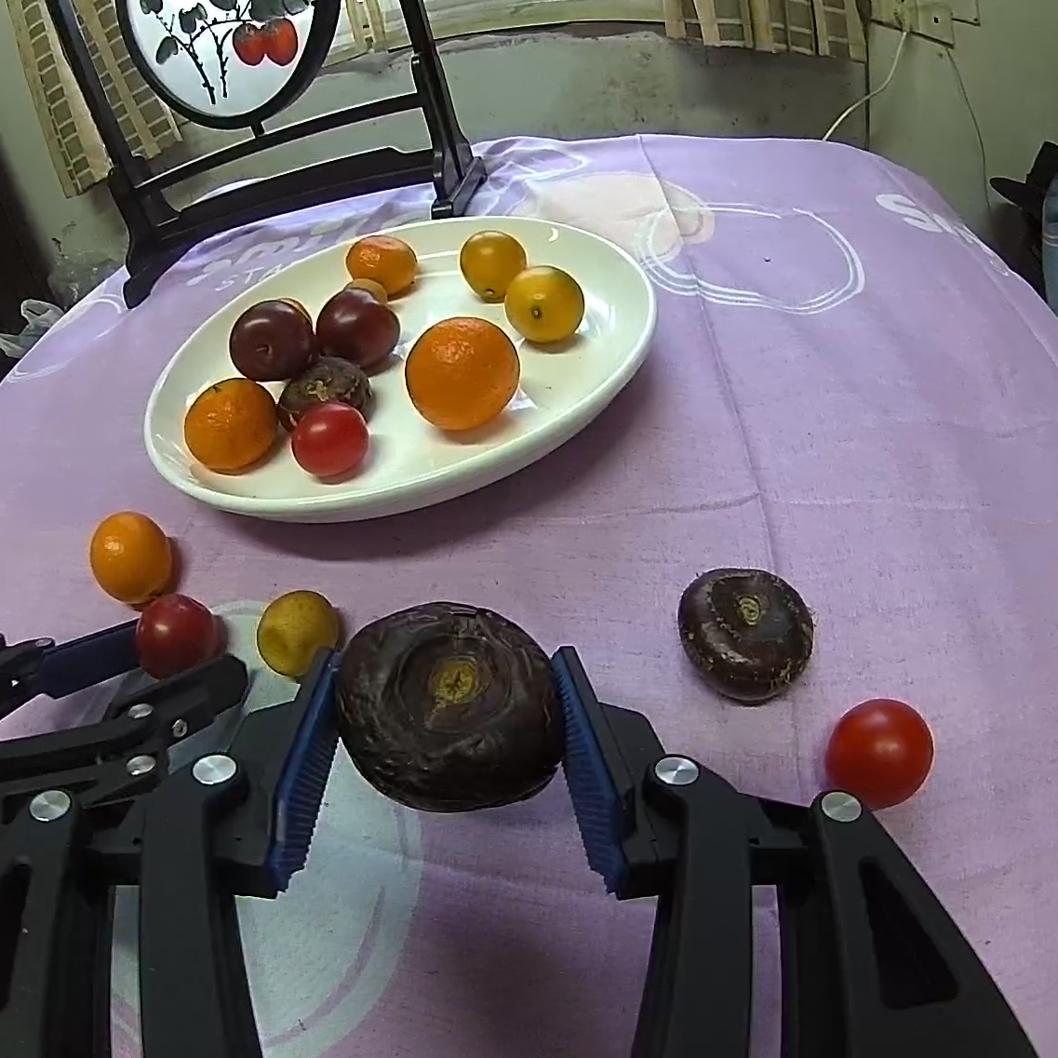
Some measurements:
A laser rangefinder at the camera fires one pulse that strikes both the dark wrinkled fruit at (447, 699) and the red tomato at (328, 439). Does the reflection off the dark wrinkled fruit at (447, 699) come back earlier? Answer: yes
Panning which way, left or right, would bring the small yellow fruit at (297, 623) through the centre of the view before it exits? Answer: left
